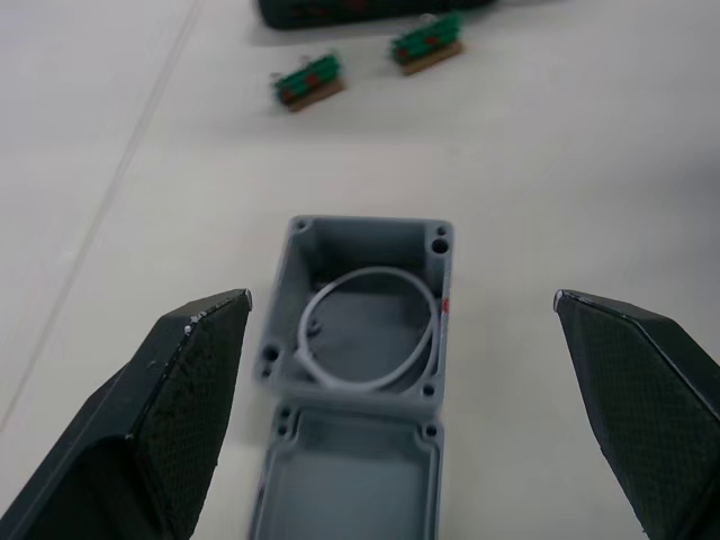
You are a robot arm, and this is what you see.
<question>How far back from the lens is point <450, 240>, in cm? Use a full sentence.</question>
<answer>The picture puts point <450, 240> at a depth of 18.3cm.</answer>
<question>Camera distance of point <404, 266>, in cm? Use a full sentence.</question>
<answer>The distance from the camera to point <404, 266> is 20.9cm.</answer>
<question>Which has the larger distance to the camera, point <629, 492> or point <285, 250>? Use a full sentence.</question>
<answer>Of the two, point <629, 492> and point <285, 250>, the farther is point <285, 250>.</answer>
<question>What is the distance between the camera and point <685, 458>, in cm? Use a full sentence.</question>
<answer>The distance from the camera to point <685, 458> comes out to 6.2cm.</answer>
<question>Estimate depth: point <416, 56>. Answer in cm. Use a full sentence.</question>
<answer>The distance from the camera to point <416, 56> comes out to 29.2cm.</answer>
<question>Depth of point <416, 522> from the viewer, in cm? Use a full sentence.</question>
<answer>Point <416, 522> sits 16.3cm from the camera.</answer>
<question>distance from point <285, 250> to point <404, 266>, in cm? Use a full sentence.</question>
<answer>The distance separating point <285, 250> and point <404, 266> is roughly 5.6cm.</answer>
